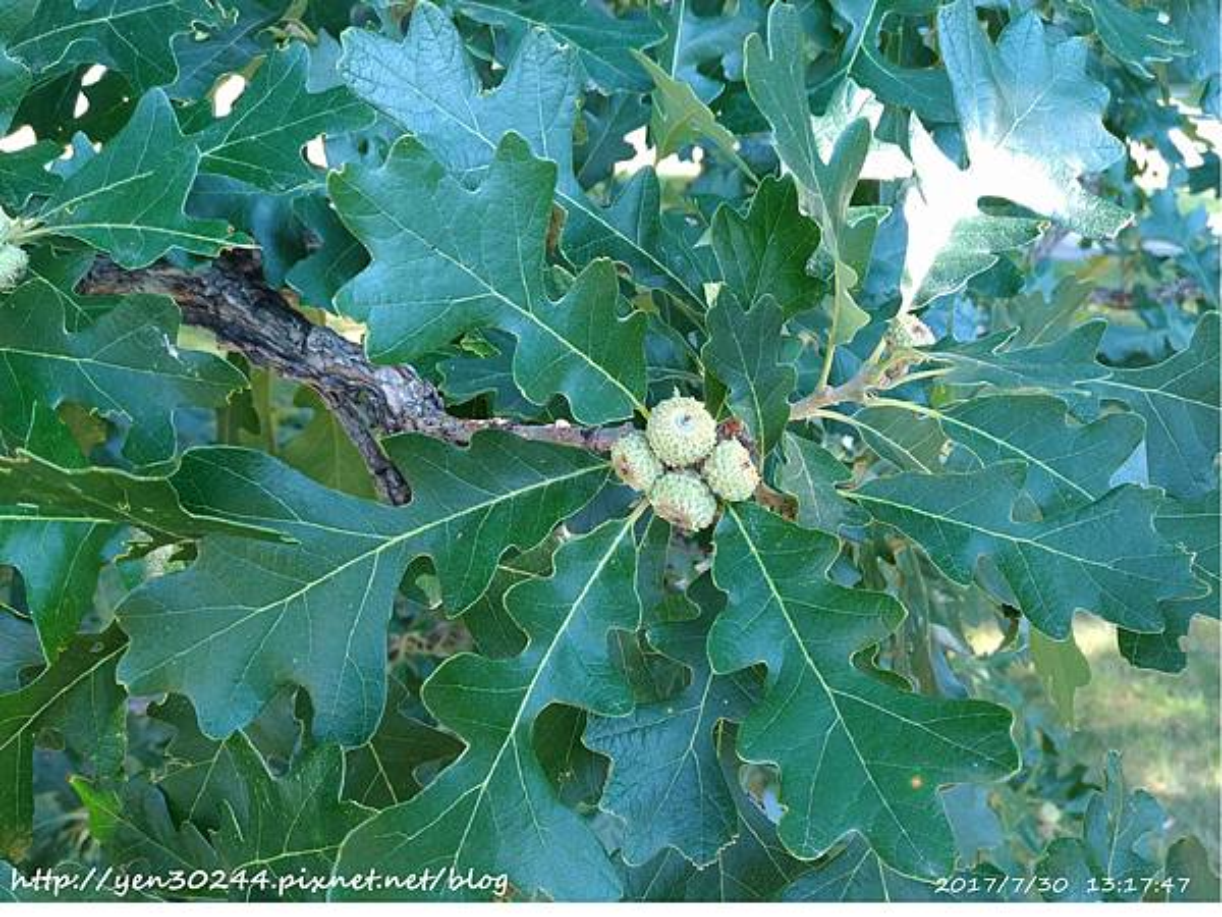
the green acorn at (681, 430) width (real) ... 2.0 cm
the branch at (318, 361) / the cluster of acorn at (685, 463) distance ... 13.7 cm
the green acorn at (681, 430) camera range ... 63.6 cm
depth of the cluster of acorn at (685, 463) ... 64.0 cm
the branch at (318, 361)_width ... 1.9 cm
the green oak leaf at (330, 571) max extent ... 14.8 cm
